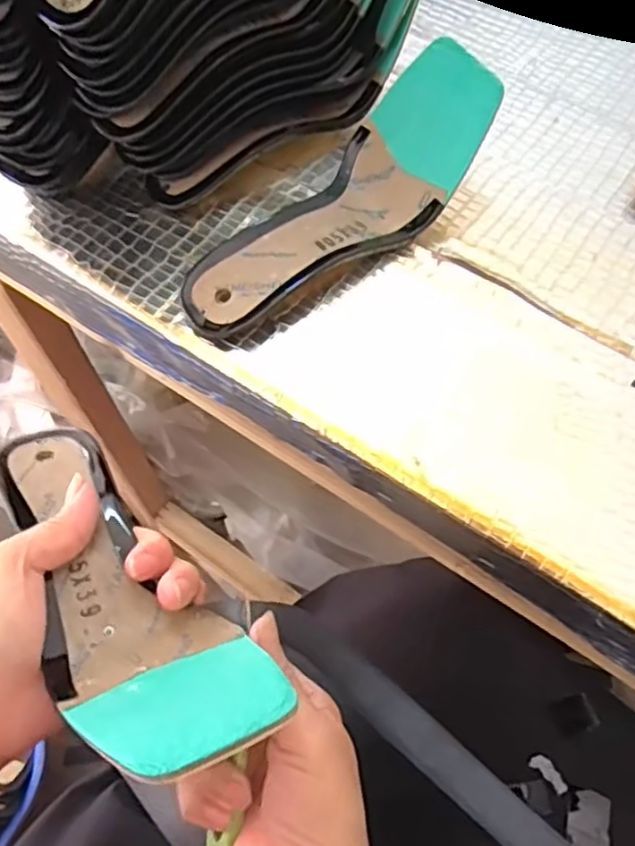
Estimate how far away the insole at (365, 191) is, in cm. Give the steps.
Endpoints: (212, 339), (494, 74)
Real span ≈ 23.5 cm
Span in pixels = √((494 − 212)² + (339 − 74)²) = 387 px
Focal length ≈ 670 px
Distance from the camera = focal length × real span / span in pixels = 670 × 23.5 / 387 = 40.7 cm
